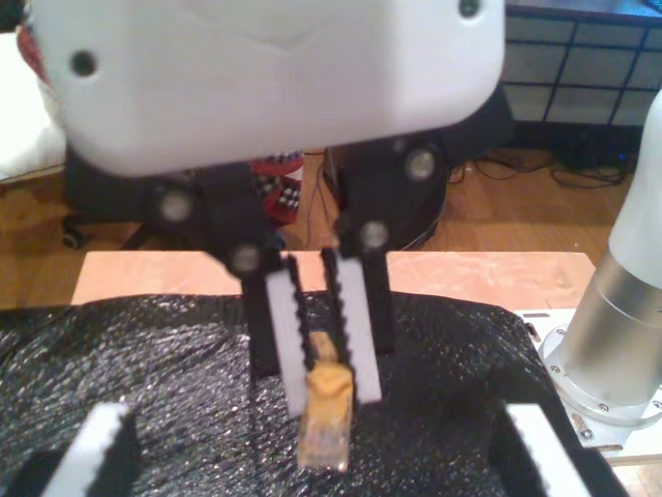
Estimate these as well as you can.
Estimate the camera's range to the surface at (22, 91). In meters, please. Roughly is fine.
1.29m.

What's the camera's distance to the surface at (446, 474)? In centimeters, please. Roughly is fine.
45cm.

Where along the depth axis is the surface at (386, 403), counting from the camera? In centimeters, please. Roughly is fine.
49cm.

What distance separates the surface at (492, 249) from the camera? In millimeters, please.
2032mm.

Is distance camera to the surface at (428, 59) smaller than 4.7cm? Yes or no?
No.

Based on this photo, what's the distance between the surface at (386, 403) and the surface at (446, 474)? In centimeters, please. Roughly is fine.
7cm.

